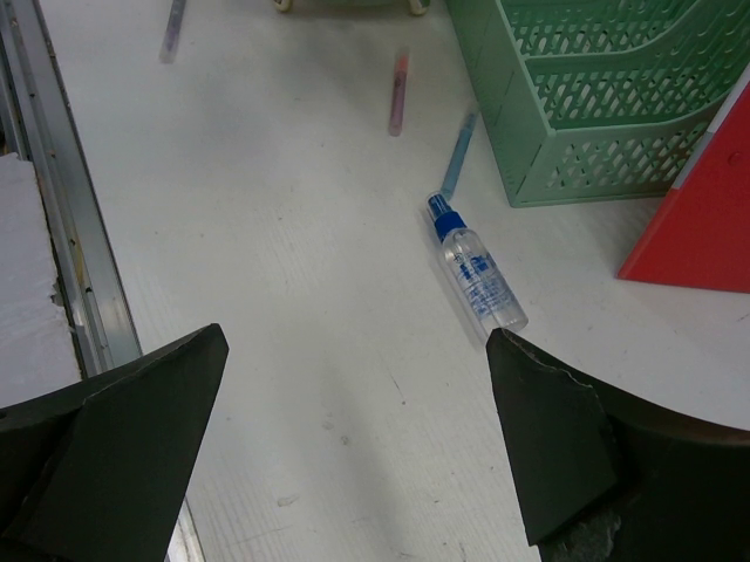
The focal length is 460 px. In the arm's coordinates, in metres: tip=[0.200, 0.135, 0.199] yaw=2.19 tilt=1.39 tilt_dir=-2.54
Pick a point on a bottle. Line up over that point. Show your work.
Bottle: pixel (488, 299)
Where the gripper would land: (349, 443)
Gap right in the image ≈ 0.099 m
Gap up in the image ≈ 0.099 m
Image right, in the arm's axes = (cos(yaw), sin(yaw)) = (cos(2.19), sin(2.19)) = (-0.580, 0.814)
Image up, in the arm's axes = (-sin(yaw), cos(yaw)) = (-0.814, -0.580)
Move = gap right · image right + gap up · image up = 0.099 · (-0.580, 0.814) + 0.099 · (-0.814, -0.580) = (-0.138, 0.023) m
New position = tip + move = (0.200, 0.135) + (-0.138, 0.023) = (0.062, 0.158) m
Distance to move = √((-0.138)² + 0.023²) = 0.140 m
Lined up to begin with (within 0.02 m)? 0.140 ≥ 0.02, so no
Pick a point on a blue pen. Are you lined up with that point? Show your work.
Blue pen: pixel (462, 145)
Where the gripper would land: (349, 443)
Gap right in the image ≈ 0.097 m
Gap up in the image ≈ 0.266 m
Image right, in the arm's axes = (cos(yaw), sin(yaw)) = (cos(2.19), sin(2.19)) = (-0.580, 0.814)
Image up, in the arm's axes = (-sin(yaw), cos(yaw)) = (-0.814, -0.580)
Move = gap right · image right + gap up · image up = 0.097 · (-0.580, 0.814) + 0.266 · (-0.814, -0.580) = (-0.273, -0.075) m
New position = tip + move = (0.200, 0.135) + (-0.273, -0.075) = (-0.073, 0.060) m
Distance to move = √((-0.273)² + (-0.075)²) = 0.283 m
Lined up (within 0.02 m)? 0.283 ≥ 0.02, so no
